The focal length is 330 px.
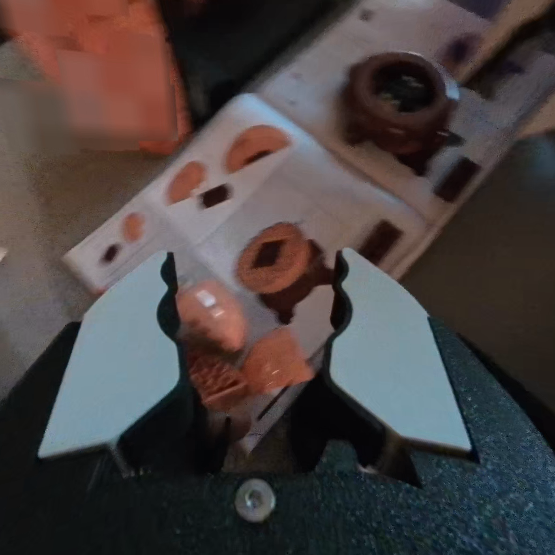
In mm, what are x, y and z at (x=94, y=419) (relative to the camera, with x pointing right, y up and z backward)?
(-37, -29, -63)

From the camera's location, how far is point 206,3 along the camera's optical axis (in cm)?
18.8

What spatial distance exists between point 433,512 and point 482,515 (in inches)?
0.40

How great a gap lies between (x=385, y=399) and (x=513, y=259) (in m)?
0.217

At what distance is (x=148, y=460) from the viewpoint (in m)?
0.070

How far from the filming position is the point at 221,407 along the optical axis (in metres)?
0.183

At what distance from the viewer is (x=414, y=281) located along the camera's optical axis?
226 millimetres

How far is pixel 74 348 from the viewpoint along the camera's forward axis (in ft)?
0.257

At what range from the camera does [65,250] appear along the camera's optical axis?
8.61 inches

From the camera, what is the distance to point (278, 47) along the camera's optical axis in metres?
0.274

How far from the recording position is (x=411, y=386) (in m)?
0.074

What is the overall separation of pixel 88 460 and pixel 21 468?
0.44 inches

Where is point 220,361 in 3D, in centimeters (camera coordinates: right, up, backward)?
(-3.5, -5.0, -19.0)

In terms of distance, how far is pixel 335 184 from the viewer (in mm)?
237

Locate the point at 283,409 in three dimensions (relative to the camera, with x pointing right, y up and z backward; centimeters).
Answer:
(0.2, -8.0, -19.8)
